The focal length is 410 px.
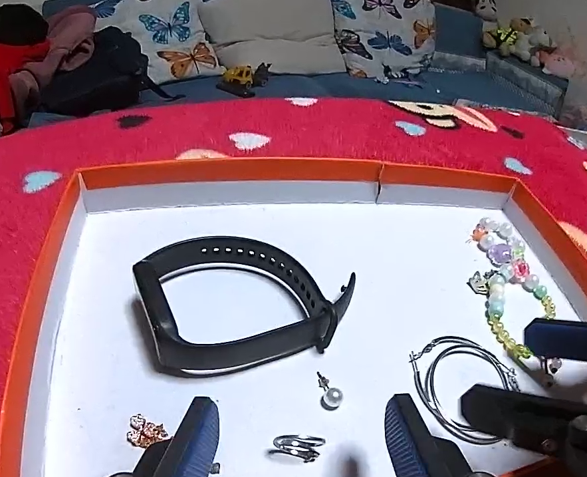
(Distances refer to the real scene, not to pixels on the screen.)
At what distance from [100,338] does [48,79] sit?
1.27 metres

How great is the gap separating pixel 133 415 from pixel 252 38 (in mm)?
1663

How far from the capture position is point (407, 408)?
103 millimetres

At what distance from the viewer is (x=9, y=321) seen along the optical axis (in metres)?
0.17

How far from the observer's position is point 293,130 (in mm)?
342

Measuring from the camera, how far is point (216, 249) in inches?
7.70

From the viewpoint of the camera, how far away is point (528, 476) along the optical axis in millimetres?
110

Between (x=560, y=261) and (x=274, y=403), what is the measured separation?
21.1 centimetres

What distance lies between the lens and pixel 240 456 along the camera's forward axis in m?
0.13

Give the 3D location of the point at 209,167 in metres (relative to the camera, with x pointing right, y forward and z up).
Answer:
(-0.048, 0.228, 0.041)

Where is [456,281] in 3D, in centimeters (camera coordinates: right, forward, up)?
(9.3, 21.9, -2.2)

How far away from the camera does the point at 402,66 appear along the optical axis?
176.0 cm

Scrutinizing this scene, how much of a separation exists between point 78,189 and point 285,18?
1619 millimetres

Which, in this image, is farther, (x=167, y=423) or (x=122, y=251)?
(x=122, y=251)

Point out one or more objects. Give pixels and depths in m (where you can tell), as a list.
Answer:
- black wristband (234, 307): 0.185 m
- silver ring (297, 442)
- colourful bead bracelet (506, 273)
- pearl stud (331, 398): 0.153 m
- rose-gold earring (143, 429): 0.134 m
- orange-rimmed white tray (227, 167): 0.231 m

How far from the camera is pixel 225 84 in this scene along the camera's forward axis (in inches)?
54.22

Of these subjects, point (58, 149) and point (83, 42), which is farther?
point (83, 42)

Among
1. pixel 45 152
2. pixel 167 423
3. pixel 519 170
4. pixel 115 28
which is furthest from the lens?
pixel 115 28
